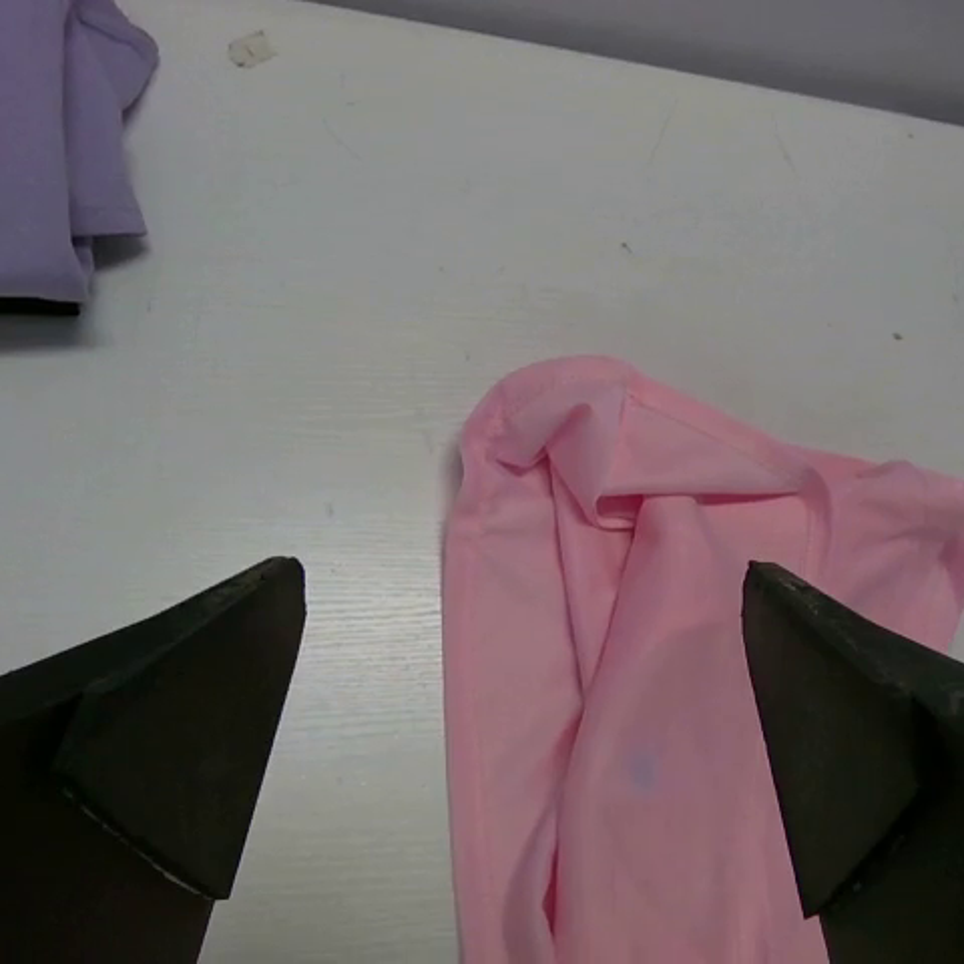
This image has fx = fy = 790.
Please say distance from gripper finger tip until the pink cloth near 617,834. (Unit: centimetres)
The fingertips are 27.0 centimeters from the pink cloth near 617,834.

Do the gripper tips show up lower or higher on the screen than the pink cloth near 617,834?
The gripper tips are higher in the picture.

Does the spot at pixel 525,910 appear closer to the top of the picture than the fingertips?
No.

